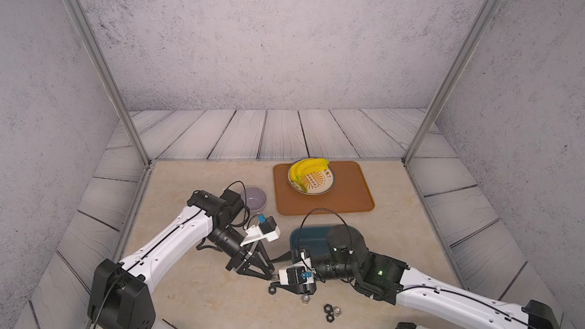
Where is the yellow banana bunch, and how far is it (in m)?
(299, 169), 1.117 m
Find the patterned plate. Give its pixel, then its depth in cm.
(312, 177), 116.0 cm
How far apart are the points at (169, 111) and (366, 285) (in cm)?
91.6
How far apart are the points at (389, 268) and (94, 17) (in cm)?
103.8
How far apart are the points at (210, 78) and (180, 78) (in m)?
0.105
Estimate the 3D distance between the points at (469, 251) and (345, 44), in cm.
78.8
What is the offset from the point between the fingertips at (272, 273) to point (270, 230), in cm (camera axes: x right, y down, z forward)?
-0.4, -11.1, -4.0
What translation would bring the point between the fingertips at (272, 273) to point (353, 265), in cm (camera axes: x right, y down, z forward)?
15.7, -5.3, -11.1
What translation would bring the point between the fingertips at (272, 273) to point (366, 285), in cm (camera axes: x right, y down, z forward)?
18.0, -1.7, -11.9
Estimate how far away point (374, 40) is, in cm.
88.5
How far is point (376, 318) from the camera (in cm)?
81.3
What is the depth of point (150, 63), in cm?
93.5
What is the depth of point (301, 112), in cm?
108.1
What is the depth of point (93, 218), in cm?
89.1
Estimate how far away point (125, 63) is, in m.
0.934
